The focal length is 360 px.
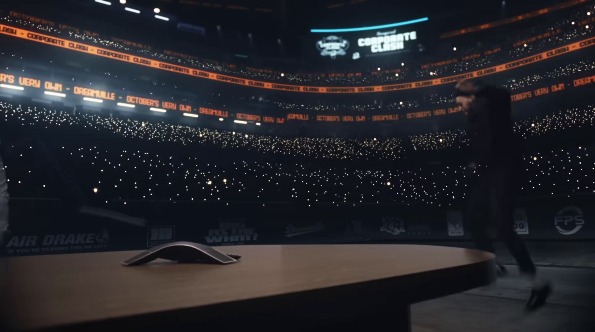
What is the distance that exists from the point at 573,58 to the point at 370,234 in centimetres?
971

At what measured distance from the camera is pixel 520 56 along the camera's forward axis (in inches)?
551

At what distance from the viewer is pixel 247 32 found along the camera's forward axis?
17.4 meters

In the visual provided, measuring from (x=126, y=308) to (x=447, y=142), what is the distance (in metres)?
13.1

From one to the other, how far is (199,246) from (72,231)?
5.87 metres

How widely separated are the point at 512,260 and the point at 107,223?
6245 millimetres

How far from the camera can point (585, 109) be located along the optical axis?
10234 mm

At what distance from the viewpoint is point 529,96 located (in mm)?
12867

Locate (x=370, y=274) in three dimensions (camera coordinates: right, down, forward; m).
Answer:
(0.10, 0.15, 0.49)

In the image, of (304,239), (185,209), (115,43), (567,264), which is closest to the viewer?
(567,264)

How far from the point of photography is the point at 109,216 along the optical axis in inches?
235

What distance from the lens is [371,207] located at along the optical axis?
31.1 ft

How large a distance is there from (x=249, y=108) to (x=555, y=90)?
36.0ft

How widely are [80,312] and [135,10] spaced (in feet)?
55.2

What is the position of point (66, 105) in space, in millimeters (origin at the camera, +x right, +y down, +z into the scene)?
(-6698, -1760, 10344)

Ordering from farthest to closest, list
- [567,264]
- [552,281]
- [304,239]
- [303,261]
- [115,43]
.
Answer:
[115,43] > [304,239] > [567,264] > [552,281] > [303,261]

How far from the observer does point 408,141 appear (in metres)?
12.9

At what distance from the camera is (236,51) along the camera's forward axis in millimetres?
16984

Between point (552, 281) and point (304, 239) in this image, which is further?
point (304, 239)

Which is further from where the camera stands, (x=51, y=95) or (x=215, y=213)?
(x=51, y=95)

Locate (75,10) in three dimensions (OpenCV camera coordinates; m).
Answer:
(-8.10, -5.68, 12.98)

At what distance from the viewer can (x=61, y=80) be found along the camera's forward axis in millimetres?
10445

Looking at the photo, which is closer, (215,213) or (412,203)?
(215,213)
